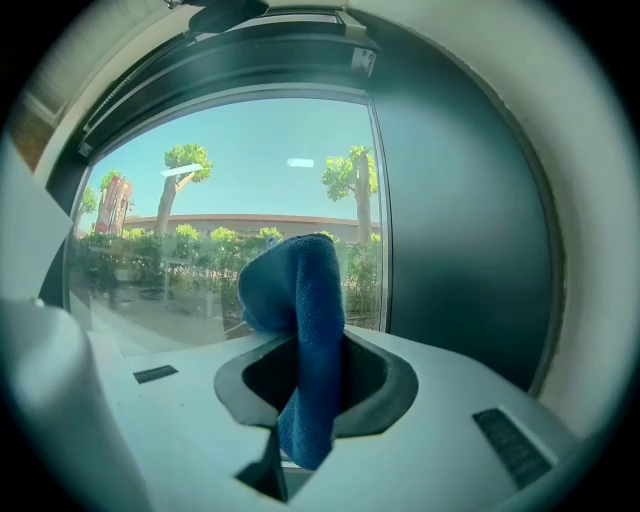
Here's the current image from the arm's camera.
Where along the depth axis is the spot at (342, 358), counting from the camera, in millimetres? It's about 78 mm away.
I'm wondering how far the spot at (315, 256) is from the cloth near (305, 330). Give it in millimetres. It's about 44 mm.
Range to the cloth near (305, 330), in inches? It's 3.2 in away.
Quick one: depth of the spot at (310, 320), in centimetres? Depth: 8.1 cm.
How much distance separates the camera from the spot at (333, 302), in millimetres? Looks like 84 mm.
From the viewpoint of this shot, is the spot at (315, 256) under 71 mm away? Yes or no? No.
